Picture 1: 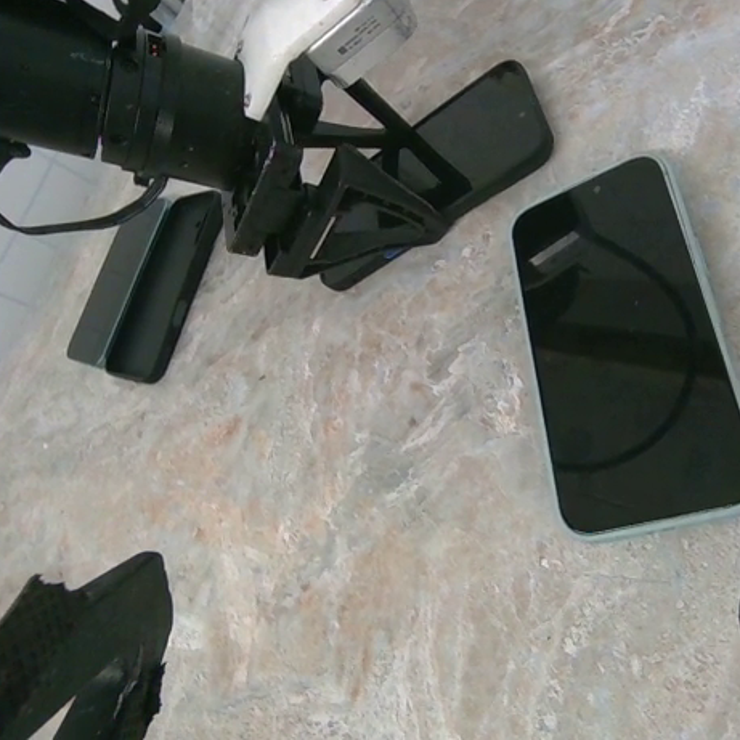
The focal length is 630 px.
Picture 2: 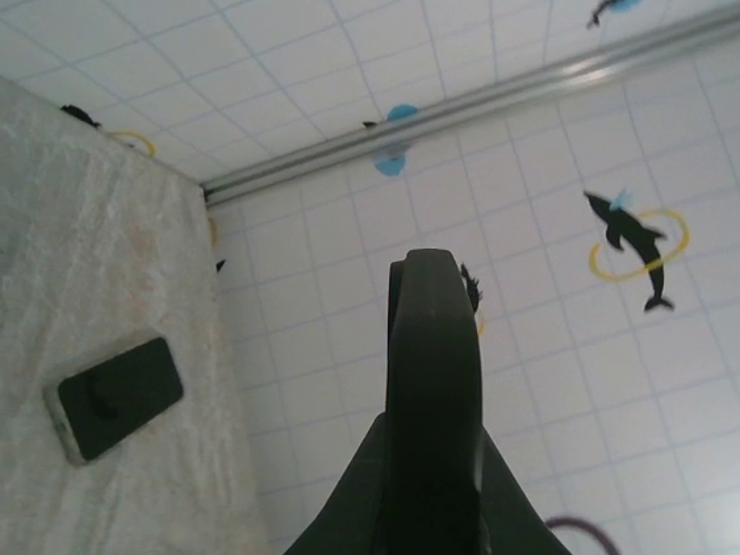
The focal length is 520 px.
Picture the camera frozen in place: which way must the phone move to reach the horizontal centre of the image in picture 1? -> Left.
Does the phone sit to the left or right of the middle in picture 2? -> Left.
